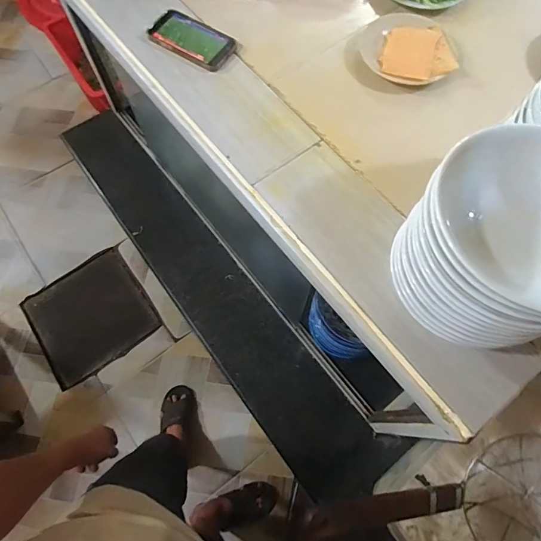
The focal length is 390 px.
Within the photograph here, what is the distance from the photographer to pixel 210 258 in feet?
3.291

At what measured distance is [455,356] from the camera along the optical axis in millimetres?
524

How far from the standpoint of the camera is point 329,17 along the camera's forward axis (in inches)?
29.38

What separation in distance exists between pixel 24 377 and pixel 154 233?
823 mm

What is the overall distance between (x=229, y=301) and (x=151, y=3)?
642 mm

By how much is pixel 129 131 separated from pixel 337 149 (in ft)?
2.286

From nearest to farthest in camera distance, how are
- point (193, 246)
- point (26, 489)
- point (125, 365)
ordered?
point (26, 489), point (193, 246), point (125, 365)

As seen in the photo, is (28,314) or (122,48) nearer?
(122,48)

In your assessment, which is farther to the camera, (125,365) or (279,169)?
(125,365)

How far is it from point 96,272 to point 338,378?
1.116 m

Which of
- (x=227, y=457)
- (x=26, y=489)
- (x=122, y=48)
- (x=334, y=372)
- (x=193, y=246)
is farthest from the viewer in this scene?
(x=227, y=457)

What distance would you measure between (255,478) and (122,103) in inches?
47.56

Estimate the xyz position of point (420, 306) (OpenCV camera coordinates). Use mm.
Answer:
(178, 43, 459)

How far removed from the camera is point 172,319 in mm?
1460

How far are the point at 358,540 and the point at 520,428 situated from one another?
0.339 metres

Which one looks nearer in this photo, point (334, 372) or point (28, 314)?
point (334, 372)

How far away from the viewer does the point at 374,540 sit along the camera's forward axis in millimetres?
670

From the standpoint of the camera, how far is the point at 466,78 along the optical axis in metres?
0.668

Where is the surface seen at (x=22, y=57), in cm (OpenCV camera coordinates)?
(-122.4, -105.3, 190.0)

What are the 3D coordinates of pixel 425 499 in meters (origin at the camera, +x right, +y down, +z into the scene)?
(0.221, 0.326, 0.548)

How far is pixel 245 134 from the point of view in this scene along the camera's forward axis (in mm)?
644

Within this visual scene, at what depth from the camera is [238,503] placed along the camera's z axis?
3.965ft

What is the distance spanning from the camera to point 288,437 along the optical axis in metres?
0.868
